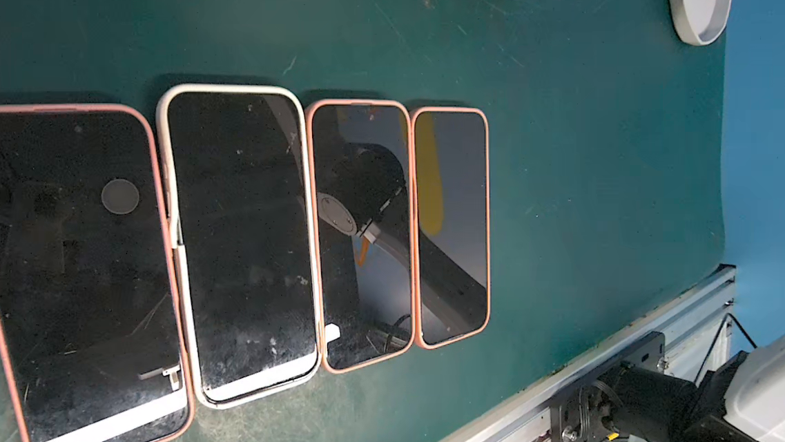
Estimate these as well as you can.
Figure out the length of the pink phone at 449,131.
About 15.4 centimetres
Along the viewing direction, how far away is the pink phone at 449,131?
About 31.1 centimetres
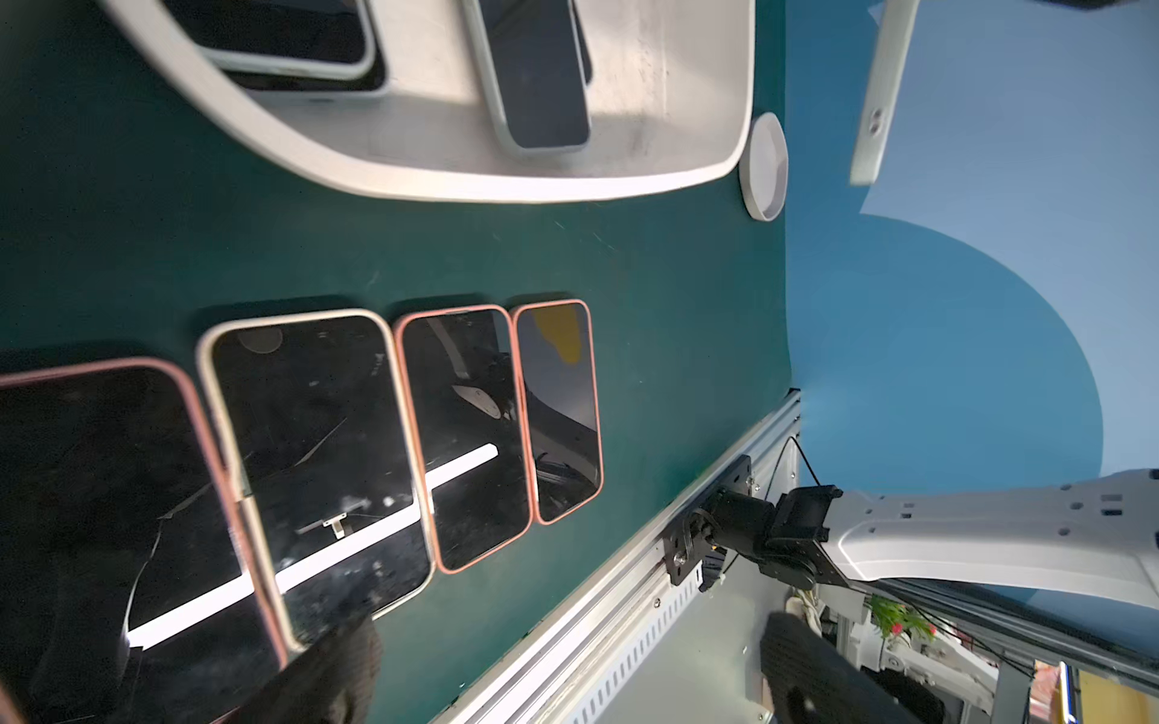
Along the viewing direction, how far away is the pink phone at 553,325?
About 28.8 centimetres
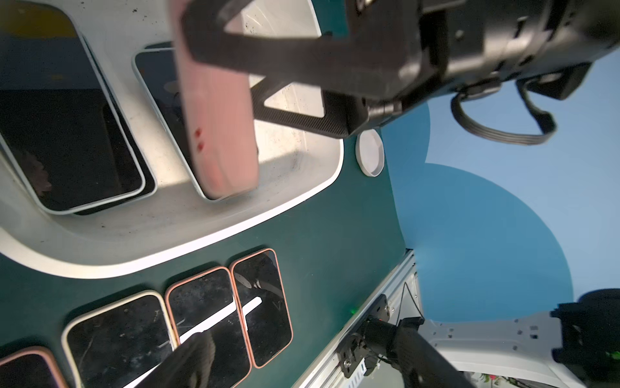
Along the viewing direction, how far away is the phone at 259,290?
About 31.4 centimetres
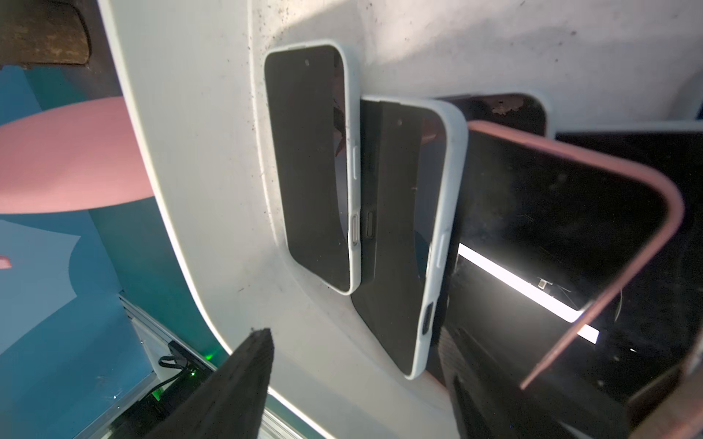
Along the viewing direction, how far away is the phone at 308,70?
About 12.5 centimetres
